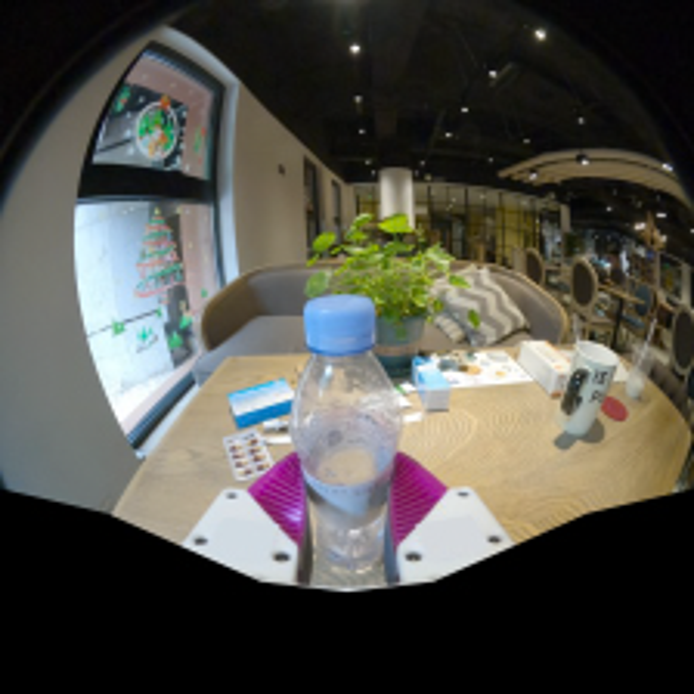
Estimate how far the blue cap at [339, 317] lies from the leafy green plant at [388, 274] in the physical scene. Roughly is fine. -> About 15 inches.
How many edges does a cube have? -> 12 edges
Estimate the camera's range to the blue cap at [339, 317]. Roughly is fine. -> About 4 inches.
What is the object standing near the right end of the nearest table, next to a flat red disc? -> It is a white cup with dark markings on it.
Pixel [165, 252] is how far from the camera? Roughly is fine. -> About 41 inches.
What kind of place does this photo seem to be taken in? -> It looks like an indoor seating area, such as a café, with tables, chairs and a sofa.
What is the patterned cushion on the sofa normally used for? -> It is used to make sitting or leaning back more comfortable.
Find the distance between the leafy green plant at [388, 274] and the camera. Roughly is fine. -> About 17 inches.
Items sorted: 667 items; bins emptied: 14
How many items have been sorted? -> 667 items
